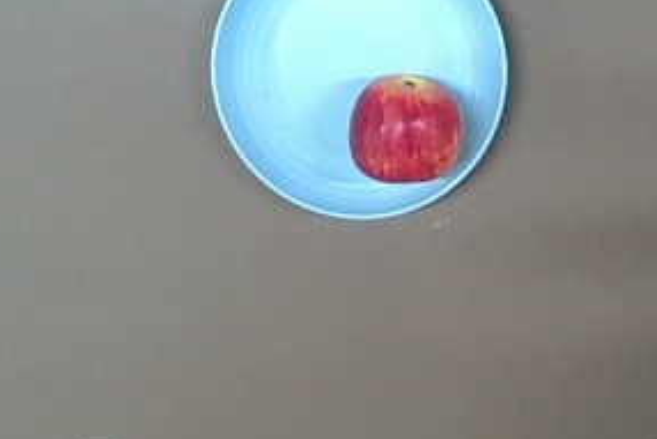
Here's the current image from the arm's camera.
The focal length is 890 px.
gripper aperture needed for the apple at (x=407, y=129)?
roughly 0.070 metres
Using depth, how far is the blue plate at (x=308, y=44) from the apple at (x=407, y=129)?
roughly 0.107 metres
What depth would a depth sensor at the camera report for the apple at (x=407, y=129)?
roughly 0.558 metres
